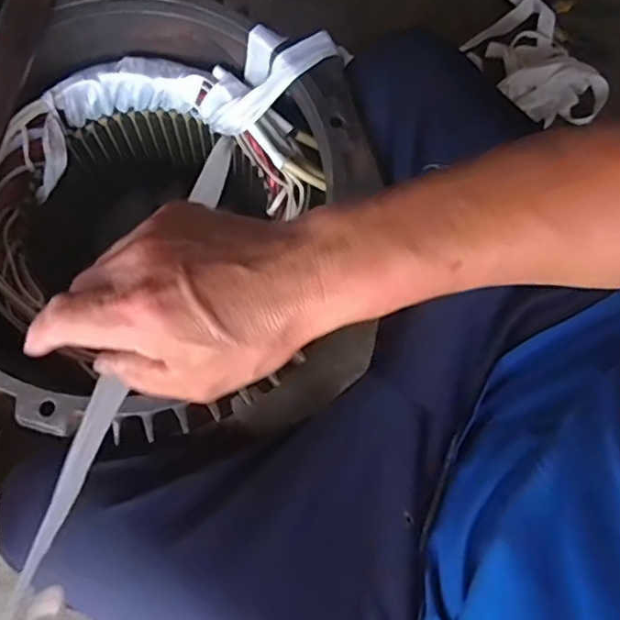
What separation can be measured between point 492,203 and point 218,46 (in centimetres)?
35.8

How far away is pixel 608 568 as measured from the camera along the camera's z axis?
0.31 meters

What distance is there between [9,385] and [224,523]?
0.18 meters

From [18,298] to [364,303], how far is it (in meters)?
0.33

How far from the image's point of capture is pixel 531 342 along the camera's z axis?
45.8 cm

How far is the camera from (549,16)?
93.7cm

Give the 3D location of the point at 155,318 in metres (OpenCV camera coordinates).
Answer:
(-0.065, 0.003, 0.255)

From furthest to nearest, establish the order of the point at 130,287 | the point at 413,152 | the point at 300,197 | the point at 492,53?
1. the point at 492,53
2. the point at 300,197
3. the point at 413,152
4. the point at 130,287

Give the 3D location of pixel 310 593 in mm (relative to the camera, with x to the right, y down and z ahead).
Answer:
(-1, 185, 431)

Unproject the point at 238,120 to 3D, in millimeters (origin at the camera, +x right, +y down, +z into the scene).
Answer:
(-64, -171, 529)

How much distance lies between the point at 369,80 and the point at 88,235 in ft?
1.58

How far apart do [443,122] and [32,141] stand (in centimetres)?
37.1

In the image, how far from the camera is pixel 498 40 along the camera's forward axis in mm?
946

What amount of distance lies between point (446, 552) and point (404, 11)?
888mm

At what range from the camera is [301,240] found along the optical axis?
28.7cm

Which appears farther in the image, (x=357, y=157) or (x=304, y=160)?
(x=304, y=160)

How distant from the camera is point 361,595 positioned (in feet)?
1.41

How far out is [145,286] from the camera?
0.26 m

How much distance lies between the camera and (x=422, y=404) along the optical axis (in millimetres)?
456

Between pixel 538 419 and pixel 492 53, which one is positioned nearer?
pixel 538 419

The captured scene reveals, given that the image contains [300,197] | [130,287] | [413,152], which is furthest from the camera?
[300,197]

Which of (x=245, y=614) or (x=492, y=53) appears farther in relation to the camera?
(x=492, y=53)

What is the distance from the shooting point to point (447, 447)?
46.2 cm
